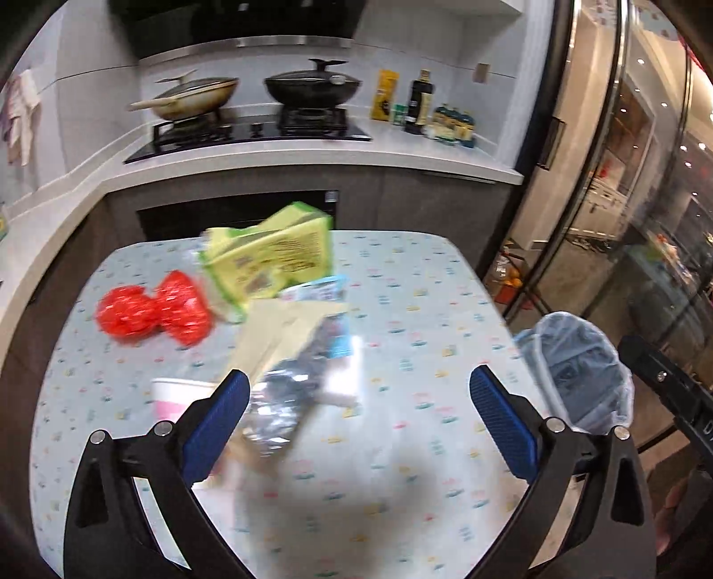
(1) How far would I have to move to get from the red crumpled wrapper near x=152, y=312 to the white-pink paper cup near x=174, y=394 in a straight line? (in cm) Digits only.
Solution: 14.6
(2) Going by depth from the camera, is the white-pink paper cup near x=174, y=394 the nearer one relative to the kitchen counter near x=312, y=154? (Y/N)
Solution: Y.
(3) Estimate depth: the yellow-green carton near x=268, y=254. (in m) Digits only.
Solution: 0.292
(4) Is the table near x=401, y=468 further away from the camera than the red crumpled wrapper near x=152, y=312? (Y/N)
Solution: N.
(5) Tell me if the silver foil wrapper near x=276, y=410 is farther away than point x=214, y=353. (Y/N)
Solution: N.
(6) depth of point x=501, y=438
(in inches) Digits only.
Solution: 3.0
